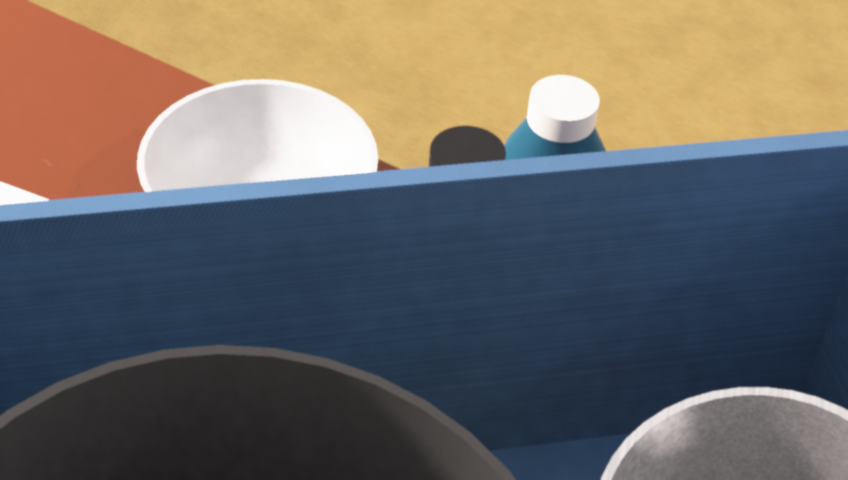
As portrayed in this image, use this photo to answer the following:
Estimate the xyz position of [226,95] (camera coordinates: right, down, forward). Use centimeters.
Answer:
(-10.2, -7.5, 74.7)

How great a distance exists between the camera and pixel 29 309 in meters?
0.516

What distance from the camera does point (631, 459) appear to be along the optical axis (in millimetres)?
431

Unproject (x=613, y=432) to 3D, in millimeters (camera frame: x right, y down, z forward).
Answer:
(84, 85, 639)

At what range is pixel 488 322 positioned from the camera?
0.568 meters

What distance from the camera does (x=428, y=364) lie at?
0.580m

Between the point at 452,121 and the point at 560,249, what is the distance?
1232 millimetres

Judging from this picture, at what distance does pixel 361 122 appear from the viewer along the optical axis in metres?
0.731

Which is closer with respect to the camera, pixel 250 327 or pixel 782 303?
pixel 250 327

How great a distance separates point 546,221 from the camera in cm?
53.2

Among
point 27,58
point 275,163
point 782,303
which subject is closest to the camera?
point 782,303

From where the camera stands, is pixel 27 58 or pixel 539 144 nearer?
pixel 539 144

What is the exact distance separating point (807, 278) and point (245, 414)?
27.1 cm

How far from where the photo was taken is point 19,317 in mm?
518

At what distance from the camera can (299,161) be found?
2.462 ft

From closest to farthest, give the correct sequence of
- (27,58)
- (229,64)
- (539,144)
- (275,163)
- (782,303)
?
(782,303)
(539,144)
(275,163)
(27,58)
(229,64)

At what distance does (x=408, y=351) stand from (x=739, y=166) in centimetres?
14.7

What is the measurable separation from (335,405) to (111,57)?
0.458 m

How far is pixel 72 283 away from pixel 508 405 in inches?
7.73

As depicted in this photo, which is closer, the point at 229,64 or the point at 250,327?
the point at 250,327

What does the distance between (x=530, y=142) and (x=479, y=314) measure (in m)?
0.107

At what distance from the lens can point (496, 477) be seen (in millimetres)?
380

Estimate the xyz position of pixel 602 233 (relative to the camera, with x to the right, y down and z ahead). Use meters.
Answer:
(0.067, -0.002, 0.542)
